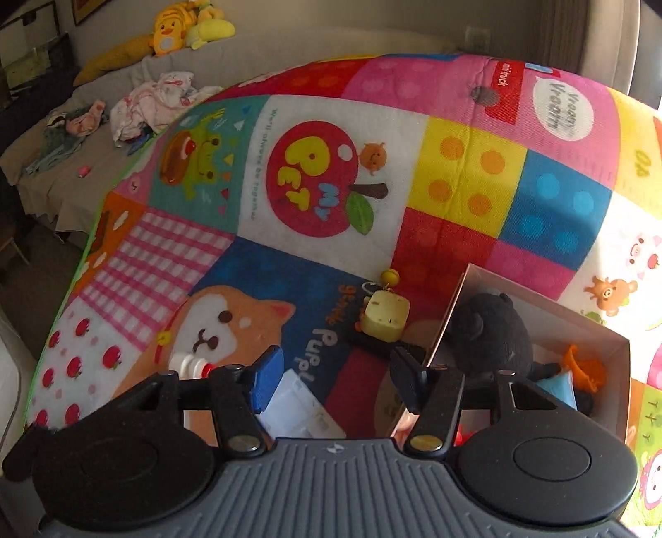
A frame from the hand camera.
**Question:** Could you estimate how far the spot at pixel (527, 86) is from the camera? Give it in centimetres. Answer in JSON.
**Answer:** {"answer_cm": 22}

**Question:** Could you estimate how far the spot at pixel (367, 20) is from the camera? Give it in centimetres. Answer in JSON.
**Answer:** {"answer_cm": 77}

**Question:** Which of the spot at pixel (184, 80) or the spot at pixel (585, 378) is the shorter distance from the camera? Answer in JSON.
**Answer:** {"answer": "spot at pixel (585, 378)"}

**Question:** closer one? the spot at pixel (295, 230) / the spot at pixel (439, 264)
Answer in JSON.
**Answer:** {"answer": "spot at pixel (439, 264)"}

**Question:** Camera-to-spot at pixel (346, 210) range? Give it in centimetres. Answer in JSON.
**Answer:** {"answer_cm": 33}

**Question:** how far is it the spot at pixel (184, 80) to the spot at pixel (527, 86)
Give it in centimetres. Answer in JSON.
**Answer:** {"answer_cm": 110}

